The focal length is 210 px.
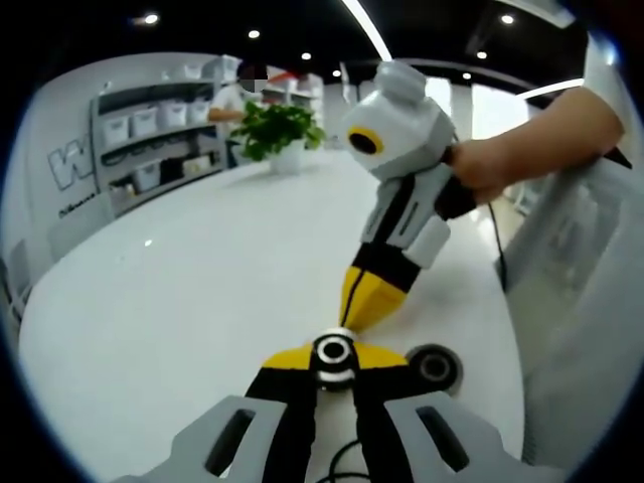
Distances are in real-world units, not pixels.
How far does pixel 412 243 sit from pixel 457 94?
5518 mm

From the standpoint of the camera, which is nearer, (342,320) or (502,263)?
(342,320)

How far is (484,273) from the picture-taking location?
0.201 m

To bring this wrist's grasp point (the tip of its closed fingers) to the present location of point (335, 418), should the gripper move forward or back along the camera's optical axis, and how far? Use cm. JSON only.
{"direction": "back", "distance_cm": 1.9}

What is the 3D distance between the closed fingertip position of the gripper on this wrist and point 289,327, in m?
0.059

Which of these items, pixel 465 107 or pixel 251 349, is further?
pixel 465 107

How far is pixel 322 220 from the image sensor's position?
1.135 feet

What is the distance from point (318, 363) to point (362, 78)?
5776 millimetres

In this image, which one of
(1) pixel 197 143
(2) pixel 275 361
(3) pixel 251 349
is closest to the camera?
(2) pixel 275 361

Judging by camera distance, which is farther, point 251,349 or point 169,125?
point 169,125

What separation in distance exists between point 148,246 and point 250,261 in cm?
26.9

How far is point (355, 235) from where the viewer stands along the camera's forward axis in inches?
11.62

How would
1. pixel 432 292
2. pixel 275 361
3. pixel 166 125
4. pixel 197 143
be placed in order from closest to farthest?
pixel 275 361 < pixel 432 292 < pixel 166 125 < pixel 197 143

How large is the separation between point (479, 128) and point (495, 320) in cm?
542.4

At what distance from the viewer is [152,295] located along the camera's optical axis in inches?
7.57

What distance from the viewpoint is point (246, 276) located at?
225 millimetres

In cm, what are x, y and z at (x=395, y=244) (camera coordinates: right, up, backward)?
(4.3, 0.2, -13.3)

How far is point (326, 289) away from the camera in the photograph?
20.2 cm

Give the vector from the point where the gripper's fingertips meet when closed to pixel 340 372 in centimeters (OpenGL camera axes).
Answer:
(0.3, -1.4, 0.8)

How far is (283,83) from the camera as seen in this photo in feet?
8.702

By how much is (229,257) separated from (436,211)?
245 millimetres

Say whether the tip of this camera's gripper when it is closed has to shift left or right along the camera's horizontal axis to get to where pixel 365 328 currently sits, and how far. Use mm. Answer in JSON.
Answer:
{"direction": "right", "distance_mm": 23}

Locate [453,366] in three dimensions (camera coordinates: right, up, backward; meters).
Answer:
(0.075, -0.072, -0.098)

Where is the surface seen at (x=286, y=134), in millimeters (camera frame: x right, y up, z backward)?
(-146, 388, -656)

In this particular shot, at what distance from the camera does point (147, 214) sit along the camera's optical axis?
524 mm

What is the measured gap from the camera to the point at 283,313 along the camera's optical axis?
177 millimetres

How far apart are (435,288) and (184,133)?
105.37 inches
